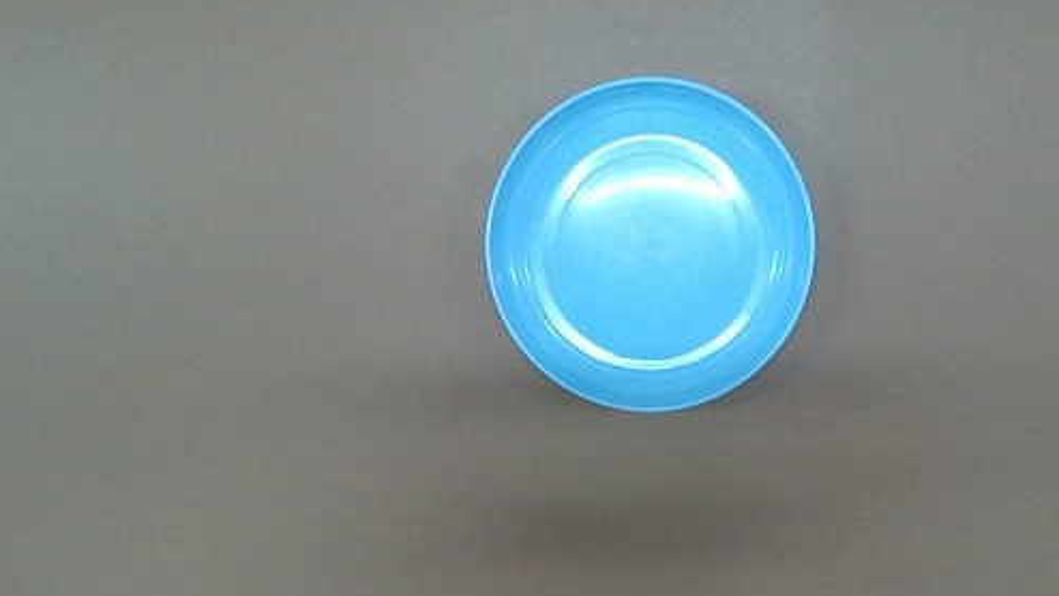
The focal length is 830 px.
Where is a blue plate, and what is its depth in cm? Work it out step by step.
Pixel: (648, 245)
Edges: (650, 78), (650, 410)
Span in pixels = 410 - 78 = 332 px
True span ~ 19.8 cm
Distance from the camera = focal length * true span / span in pixels = 830 * 19.8 / 332 = 49.5 cm
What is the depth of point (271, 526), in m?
0.570
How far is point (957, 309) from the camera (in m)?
0.521
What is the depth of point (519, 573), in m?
0.569
